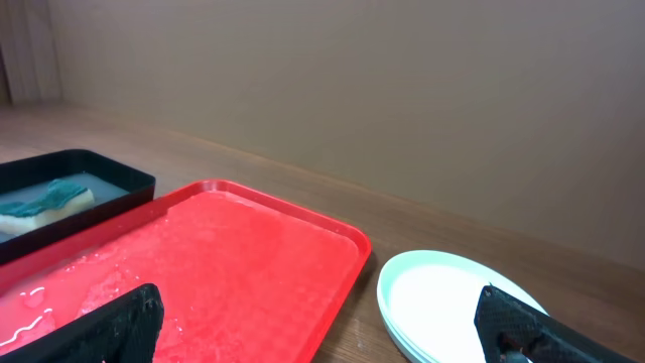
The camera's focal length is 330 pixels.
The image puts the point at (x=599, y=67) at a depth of 455 mm.
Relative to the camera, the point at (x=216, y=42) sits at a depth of 669 mm.
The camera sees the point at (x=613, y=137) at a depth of 477 mm.
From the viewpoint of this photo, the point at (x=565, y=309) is 399 mm away.
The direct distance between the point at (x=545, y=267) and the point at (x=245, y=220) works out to 445 mm.
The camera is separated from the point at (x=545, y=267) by 478 mm.
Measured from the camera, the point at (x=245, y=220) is 460 mm away.
